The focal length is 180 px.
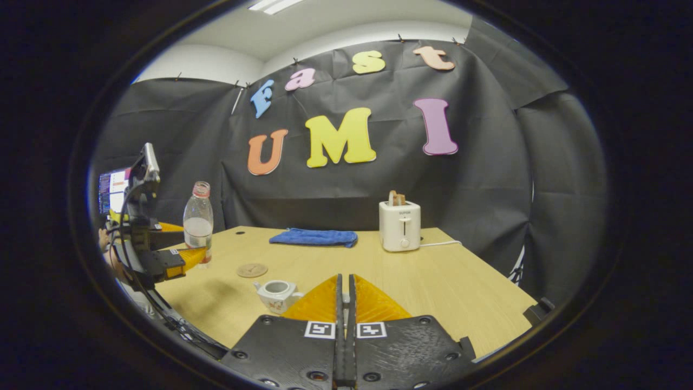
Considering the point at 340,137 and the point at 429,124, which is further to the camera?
the point at 340,137

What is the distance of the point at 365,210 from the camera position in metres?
0.768

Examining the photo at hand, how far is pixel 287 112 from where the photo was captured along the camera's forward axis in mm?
892

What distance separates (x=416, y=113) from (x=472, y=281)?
0.734 meters

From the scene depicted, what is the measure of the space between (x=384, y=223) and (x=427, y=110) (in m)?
0.579

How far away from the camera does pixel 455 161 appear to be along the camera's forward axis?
0.597 meters

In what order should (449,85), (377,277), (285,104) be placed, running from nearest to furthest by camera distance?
1. (377,277)
2. (449,85)
3. (285,104)

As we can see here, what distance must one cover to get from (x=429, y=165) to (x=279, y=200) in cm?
76.6

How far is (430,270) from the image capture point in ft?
1.203

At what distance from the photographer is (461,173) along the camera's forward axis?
0.596 metres

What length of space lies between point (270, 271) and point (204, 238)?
0.247 metres

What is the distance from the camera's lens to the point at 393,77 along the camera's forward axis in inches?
26.24

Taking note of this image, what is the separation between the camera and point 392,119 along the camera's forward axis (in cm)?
68.4

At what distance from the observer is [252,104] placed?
0.996m

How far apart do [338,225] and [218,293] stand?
2.048 feet

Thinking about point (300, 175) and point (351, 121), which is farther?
point (300, 175)

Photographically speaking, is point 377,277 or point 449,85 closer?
point 377,277

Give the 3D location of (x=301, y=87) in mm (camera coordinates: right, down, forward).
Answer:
(-304, -825, 859)

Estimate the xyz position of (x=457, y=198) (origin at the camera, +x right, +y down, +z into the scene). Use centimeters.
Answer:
(46.4, -0.6, 62.3)

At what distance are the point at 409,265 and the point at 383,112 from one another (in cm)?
72.5

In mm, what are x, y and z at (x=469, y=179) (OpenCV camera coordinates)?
(506, -98, 583)

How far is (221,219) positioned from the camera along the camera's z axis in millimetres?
1003

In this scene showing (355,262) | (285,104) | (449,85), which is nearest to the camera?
(355,262)
